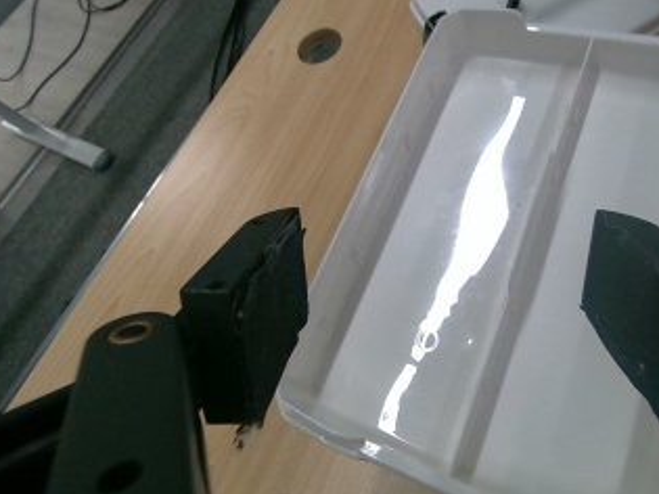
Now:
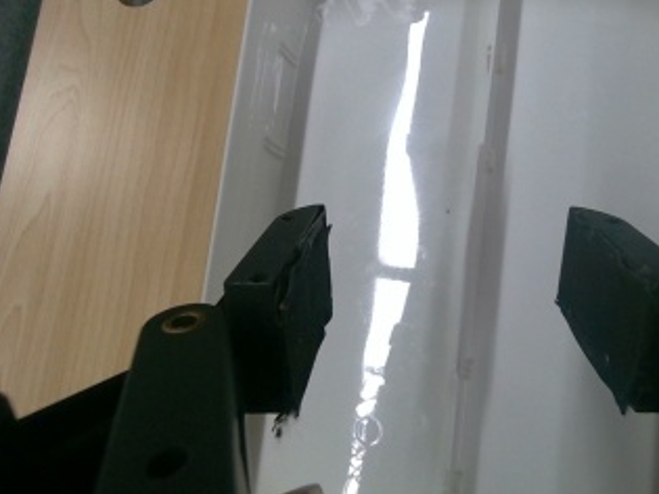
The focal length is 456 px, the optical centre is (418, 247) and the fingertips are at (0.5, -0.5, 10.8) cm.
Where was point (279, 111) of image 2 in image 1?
[418, 123]
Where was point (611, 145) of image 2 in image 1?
[642, 184]
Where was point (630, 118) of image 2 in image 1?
[658, 168]
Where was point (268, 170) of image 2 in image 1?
[401, 157]
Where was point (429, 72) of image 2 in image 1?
[525, 117]
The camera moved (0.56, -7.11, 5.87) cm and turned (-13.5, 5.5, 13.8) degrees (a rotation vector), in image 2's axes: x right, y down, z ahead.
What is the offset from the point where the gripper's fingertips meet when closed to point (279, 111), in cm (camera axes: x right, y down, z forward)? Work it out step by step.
In image 1: (418, 123)
Lens distortion: small
With the camera's turn undone = (418, 123) rotated by (13.5, -5.5, -13.8) degrees = (325, 6)
Shift in y = 6 − 111 = -105 px
Pixels from centre = 6 − 247 = -241 px
Depth = (focal length × move down − pixels from centre × move ahead) ÷ shift = (456 × (-7.11) − (-241) × 5.87) ÷ (-105) = (-3242.16 − (-1414.67)) ÷ (-105) = -1827.49 ÷ (-105) = 17.4 cm
Right of the camera = (x − centre x) × depth ÷ focal length = (279 − 418) × 17.4 ÷ 456 = -5.3 cm
Down from the camera = (y − centre y) × depth ÷ focal length = (111 − 247) × 17.4 ÷ 456 = -5.2 cm
Offset = (right, down, depth) − fingertips = (-5.3, -5.2, 17.4) − (0.5, -0.5, 10.8) = (-5.8, -4.7, 6.6) cm
Would the fingertips close on that exact spot? no
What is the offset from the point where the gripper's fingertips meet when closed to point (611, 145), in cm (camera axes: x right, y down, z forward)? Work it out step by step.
In image 1: (642, 184)
Lens distortion: small
With the camera's turn undone = (642, 184) rotated by (13.5, -5.5, -13.8) degrees = (570, 25)
Shift in y = 25 − 145 = -120 px
Pixels from centre = 25 − 247 = -222 px
Depth = (focal length × move down − pixels from centre × move ahead) ÷ shift = (456 × (-7.11) − (-222) × 5.87) ÷ (-120) = (-3242.16 − (-1303.14)) ÷ (-120) = -1939.02 ÷ (-120) = 16.2 cm
Right of the camera = (x − centre x) × depth ÷ focal length = (611 − 418) × 16.2 ÷ 456 = 6.9 cm
Down from the camera = (y − centre y) × depth ÷ focal length = (145 − 247) × 16.2 ÷ 456 = -3.6 cm
Offset = (right, down, depth) − fingertips = (6.9, -3.6, 16.2) − (0.5, -0.5, 10.8) = (6.4, -3.1, 5.4) cm
Would the fingertips close on that exact spot? no
